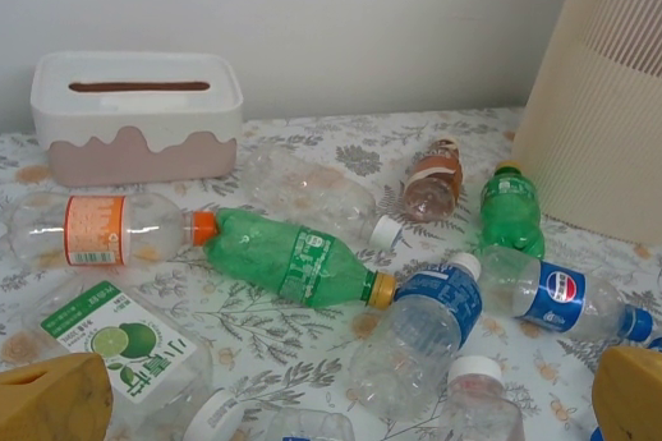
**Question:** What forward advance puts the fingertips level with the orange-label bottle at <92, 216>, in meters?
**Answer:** 0.274 meters

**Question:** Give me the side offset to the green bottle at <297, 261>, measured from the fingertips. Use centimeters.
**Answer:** 4.0 centimeters to the left

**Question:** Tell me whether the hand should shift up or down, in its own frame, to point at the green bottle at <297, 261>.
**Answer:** down

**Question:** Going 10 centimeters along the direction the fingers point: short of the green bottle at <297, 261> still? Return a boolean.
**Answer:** true

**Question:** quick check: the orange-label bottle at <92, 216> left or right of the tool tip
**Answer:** left

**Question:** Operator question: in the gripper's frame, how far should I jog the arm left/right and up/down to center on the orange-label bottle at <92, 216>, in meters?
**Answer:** 0.200 meters to the left, then 0.117 meters down

